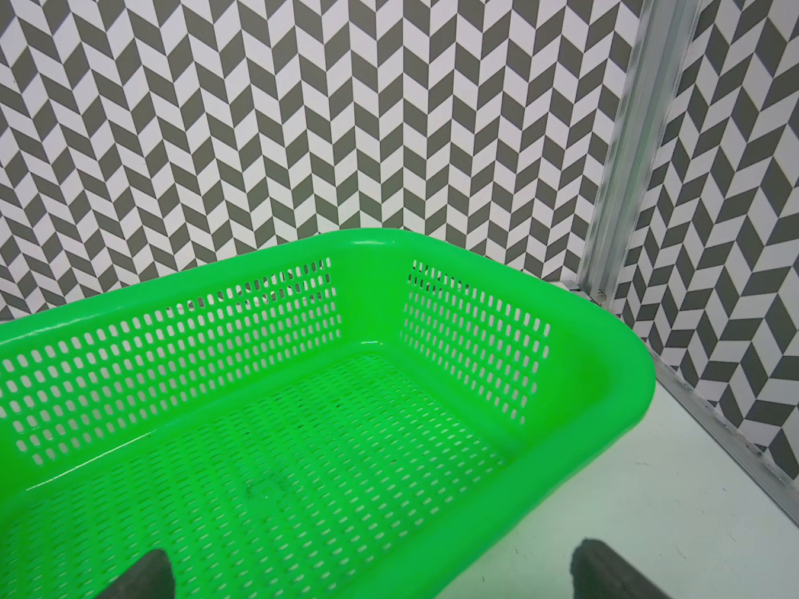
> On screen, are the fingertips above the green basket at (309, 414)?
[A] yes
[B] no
[B]
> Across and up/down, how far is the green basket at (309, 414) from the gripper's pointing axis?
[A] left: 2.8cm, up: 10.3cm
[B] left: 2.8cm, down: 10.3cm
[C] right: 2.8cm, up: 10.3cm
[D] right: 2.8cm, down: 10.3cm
[B]
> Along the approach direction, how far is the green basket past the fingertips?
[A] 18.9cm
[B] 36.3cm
[A]
